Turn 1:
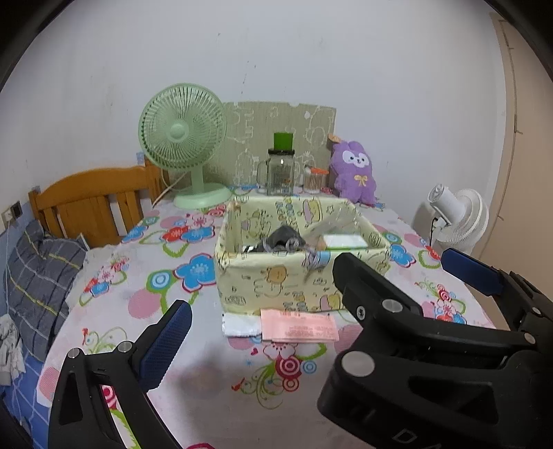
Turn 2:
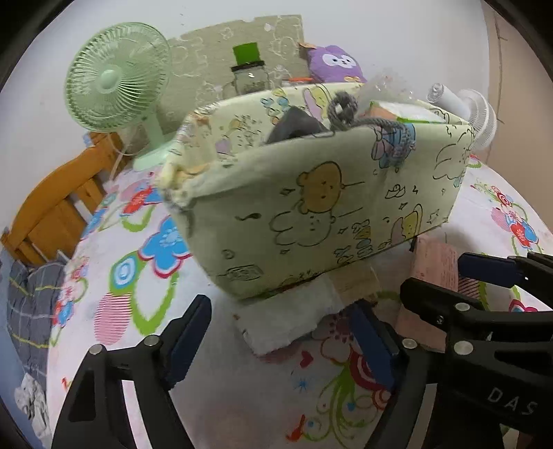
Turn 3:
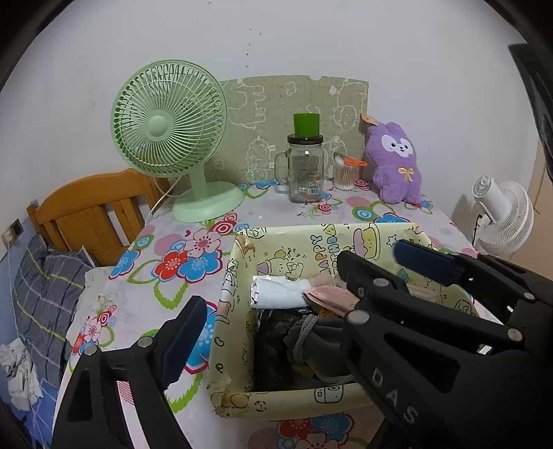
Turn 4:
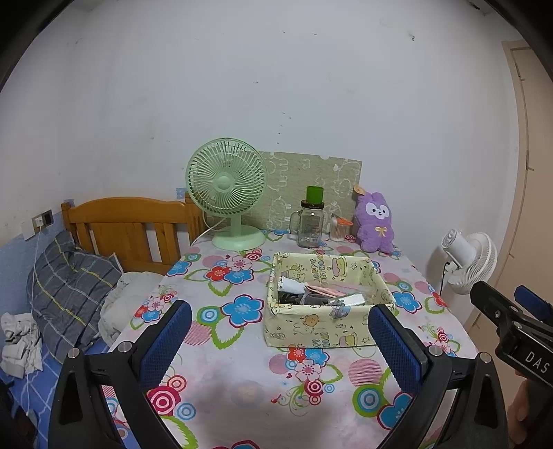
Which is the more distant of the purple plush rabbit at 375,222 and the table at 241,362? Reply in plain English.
The purple plush rabbit sits farther back.

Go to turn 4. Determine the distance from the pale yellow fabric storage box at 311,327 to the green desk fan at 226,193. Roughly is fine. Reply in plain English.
They're about 38 cm apart.

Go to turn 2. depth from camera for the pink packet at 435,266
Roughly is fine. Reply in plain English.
It's 13 cm away.

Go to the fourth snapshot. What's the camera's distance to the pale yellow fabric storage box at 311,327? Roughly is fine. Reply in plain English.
The depth is 28 cm.

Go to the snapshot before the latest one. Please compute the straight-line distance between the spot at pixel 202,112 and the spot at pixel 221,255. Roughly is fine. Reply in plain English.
It's about 23 cm.

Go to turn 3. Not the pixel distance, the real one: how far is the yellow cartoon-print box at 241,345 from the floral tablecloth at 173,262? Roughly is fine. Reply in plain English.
I get 23 cm.

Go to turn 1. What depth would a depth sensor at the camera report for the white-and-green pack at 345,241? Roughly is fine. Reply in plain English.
Looks like 22 cm.

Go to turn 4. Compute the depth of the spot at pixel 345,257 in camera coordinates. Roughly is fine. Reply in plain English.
About 41 cm.

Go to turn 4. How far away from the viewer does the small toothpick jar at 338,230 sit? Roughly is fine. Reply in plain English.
Its depth is about 70 cm.

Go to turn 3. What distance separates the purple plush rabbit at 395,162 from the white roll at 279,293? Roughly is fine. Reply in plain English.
Roughly 41 cm in a straight line.

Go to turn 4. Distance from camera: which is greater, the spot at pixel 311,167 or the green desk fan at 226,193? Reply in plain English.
the spot at pixel 311,167

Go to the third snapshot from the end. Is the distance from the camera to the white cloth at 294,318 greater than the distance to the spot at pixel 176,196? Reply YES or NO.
YES

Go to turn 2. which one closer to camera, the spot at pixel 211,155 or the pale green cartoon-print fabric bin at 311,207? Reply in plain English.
That would be the pale green cartoon-print fabric bin at 311,207.

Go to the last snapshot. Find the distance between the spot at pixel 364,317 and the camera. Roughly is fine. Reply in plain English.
Looks like 28 cm.

